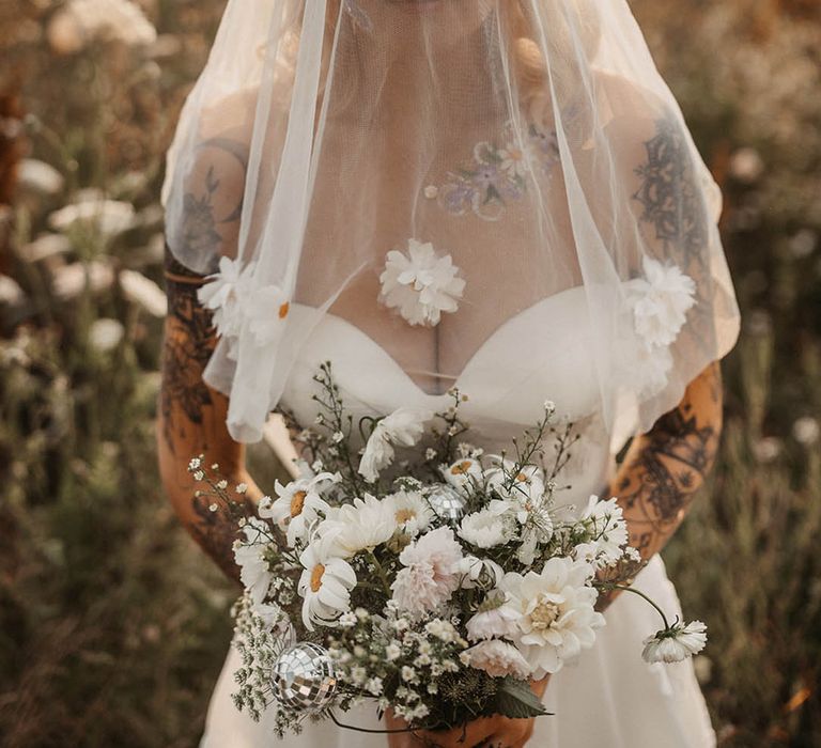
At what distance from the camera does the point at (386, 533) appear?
113.3 cm.
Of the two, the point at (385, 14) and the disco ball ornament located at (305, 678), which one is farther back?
The point at (385, 14).
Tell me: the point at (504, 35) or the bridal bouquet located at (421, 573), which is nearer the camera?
The bridal bouquet located at (421, 573).
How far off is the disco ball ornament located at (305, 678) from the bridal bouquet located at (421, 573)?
11.8 cm.
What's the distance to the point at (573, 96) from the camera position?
133.2 cm.
